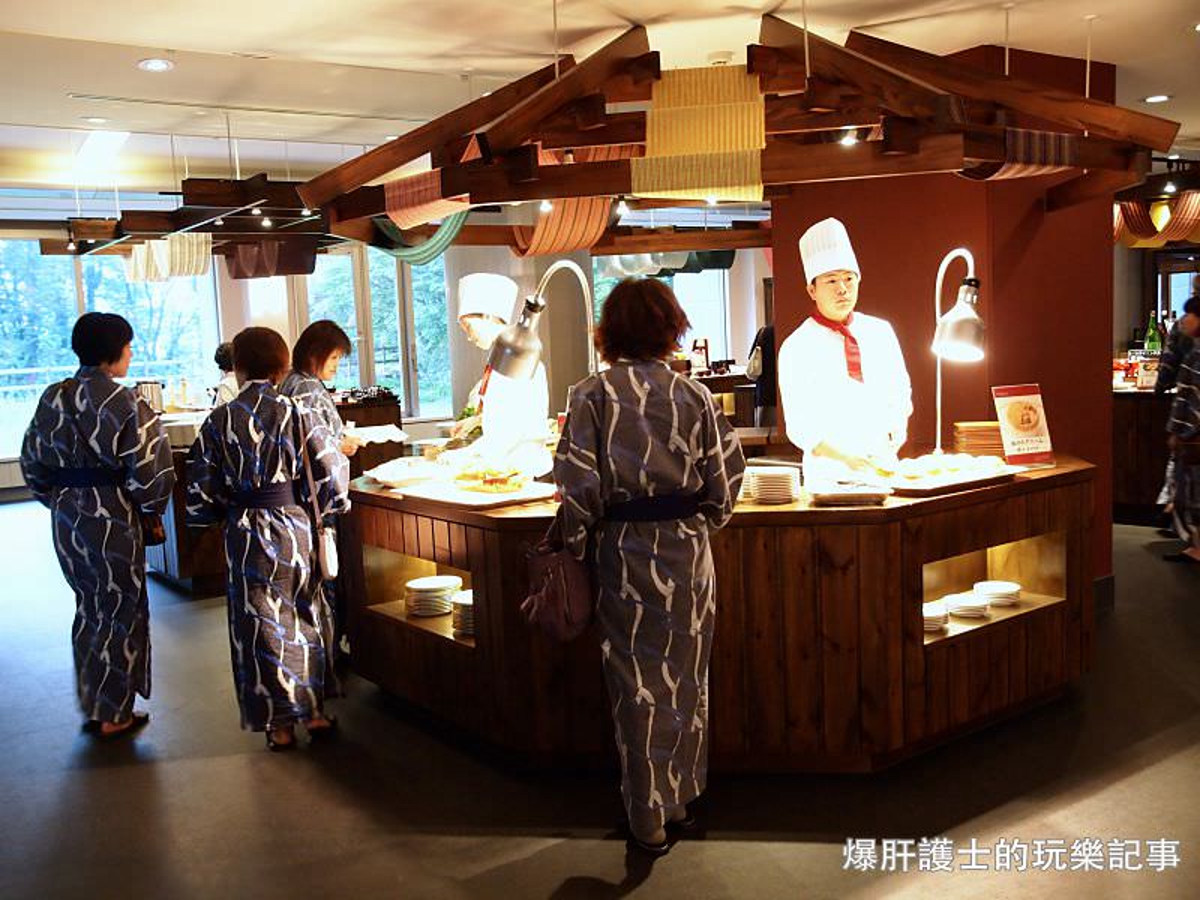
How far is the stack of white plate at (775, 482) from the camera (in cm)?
386.3
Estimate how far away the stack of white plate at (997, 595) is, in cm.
435.9
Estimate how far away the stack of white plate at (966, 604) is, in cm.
423.4
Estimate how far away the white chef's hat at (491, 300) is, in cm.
546.9
